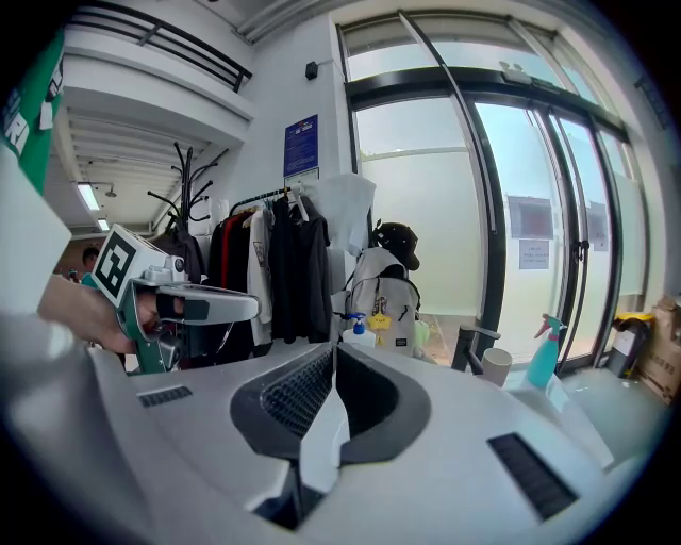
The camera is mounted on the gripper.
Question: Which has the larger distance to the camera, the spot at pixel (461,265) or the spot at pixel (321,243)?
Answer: The spot at pixel (461,265).

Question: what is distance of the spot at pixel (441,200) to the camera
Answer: 100.3 centimetres.

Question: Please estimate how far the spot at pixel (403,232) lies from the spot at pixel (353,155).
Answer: 86.4 centimetres.

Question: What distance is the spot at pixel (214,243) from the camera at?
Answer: 80.2 centimetres.

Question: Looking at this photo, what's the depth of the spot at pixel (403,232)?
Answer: 69.9 centimetres.

